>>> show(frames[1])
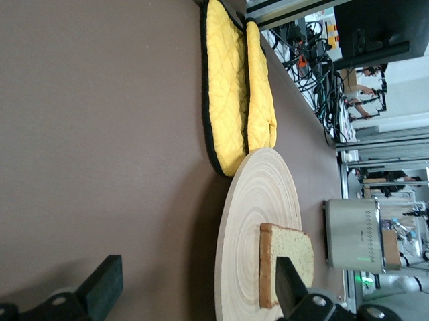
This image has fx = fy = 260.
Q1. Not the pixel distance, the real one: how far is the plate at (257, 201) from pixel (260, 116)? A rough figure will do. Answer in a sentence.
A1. The plate at (257, 201) and pixel (260, 116) sit about 12 centimetres from each other.

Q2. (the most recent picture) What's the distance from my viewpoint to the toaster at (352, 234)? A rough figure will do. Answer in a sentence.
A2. The toaster at (352, 234) appears at a camera distance of 85 centimetres.

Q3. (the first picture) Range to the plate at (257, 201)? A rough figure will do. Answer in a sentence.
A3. The distance between the camera and the plate at (257, 201) comes out to 36 centimetres.

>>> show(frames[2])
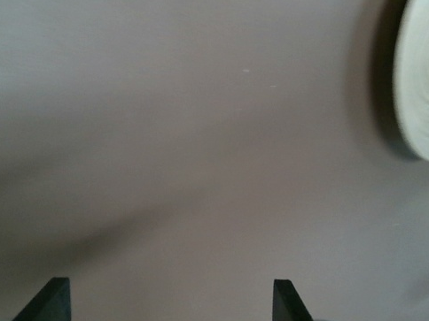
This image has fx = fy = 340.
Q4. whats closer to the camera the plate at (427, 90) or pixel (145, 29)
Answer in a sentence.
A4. The plate at (427, 90) and pixel (145, 29) differ in depth, and the closer of them is pixel (145, 29).

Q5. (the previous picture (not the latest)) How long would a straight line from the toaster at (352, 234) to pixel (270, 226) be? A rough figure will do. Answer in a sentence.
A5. Measured point to point, the toaster at (352, 234) and pixel (270, 226) are 63 centimetres apart.

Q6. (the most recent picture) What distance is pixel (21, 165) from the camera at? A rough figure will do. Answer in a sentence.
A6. The depth of pixel (21, 165) is 25 centimetres.

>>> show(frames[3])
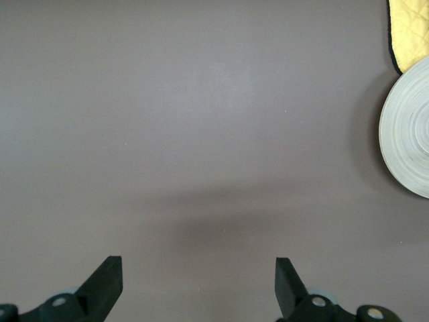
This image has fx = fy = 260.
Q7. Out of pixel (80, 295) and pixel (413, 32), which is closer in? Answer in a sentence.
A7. Of pixel (80, 295) and pixel (413, 32), the camera is closer to pixel (80, 295).

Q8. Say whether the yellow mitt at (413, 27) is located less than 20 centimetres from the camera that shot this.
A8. No

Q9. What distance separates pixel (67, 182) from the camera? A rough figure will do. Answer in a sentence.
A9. The distance from the camera to pixel (67, 182) is 56 centimetres.

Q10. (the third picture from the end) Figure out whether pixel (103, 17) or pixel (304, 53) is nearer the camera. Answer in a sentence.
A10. Between pixel (304, 53) and pixel (103, 17), the lens is nearest to pixel (103, 17).

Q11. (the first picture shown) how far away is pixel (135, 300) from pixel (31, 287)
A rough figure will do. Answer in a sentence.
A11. Going straight from pixel (31, 287) to pixel (135, 300) covers 8 centimetres.

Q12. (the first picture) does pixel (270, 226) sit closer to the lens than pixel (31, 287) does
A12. No

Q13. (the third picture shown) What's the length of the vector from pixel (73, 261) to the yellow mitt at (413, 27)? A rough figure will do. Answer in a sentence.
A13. Pixel (73, 261) and the yellow mitt at (413, 27) sit about 85 centimetres from each other.

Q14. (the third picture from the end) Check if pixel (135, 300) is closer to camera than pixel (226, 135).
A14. Yes

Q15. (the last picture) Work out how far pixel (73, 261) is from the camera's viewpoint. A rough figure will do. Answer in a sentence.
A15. Pixel (73, 261) sits 58 centimetres from the camera.

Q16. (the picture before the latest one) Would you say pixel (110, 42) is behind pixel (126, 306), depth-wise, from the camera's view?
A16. No

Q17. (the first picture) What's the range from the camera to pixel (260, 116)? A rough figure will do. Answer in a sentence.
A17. The estimated depth of pixel (260, 116) from the camera is 36 centimetres.

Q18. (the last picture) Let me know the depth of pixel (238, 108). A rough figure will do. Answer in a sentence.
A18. Pixel (238, 108) appears at a camera distance of 53 centimetres.

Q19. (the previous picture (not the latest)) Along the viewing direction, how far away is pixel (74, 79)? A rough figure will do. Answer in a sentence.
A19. Seen from the camera, pixel (74, 79) lies at a depth of 26 centimetres.

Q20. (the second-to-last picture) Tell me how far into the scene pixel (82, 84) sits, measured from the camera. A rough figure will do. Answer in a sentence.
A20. Pixel (82, 84) appears at a camera distance of 26 centimetres.

